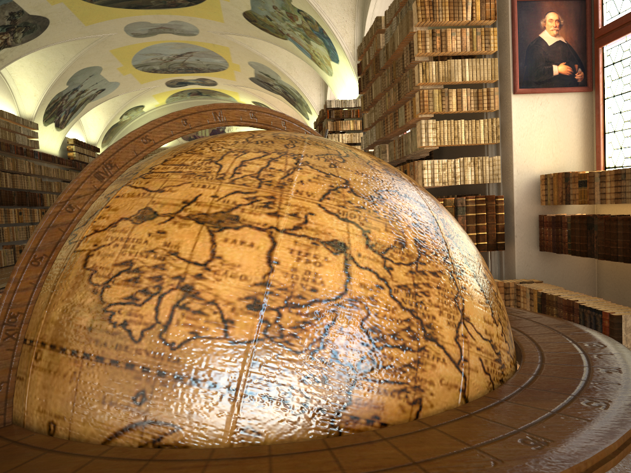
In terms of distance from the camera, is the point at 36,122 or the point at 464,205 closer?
the point at 464,205

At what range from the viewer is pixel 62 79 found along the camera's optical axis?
66.9ft

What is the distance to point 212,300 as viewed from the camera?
67 cm

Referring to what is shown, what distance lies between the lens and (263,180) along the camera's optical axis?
779 mm

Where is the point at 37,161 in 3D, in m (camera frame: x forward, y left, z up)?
(21.76, 10.68, 2.87)

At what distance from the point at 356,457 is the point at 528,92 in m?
6.02

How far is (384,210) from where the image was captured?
0.80 m

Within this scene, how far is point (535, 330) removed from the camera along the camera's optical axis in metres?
1.10

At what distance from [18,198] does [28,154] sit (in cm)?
195

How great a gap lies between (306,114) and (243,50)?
14.4 ft

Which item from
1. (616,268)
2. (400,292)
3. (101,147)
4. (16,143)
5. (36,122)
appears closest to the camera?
(400,292)

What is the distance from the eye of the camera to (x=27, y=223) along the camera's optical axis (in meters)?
20.6

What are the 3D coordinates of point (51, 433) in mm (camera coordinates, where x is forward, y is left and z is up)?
(695, 327, -245)

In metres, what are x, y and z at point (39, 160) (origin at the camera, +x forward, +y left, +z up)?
(20.86, 10.20, 2.80)

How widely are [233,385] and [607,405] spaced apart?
454mm

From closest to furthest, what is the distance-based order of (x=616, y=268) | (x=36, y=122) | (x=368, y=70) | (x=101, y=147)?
(x=616, y=268) < (x=368, y=70) < (x=36, y=122) < (x=101, y=147)

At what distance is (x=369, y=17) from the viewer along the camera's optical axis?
1316 centimetres

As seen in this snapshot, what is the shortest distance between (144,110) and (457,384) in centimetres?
3141

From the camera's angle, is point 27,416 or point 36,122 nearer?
point 27,416

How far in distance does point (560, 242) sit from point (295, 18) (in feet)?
36.9

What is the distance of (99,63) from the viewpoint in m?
21.0

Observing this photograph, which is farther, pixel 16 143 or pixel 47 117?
pixel 47 117

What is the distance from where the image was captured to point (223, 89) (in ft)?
92.3
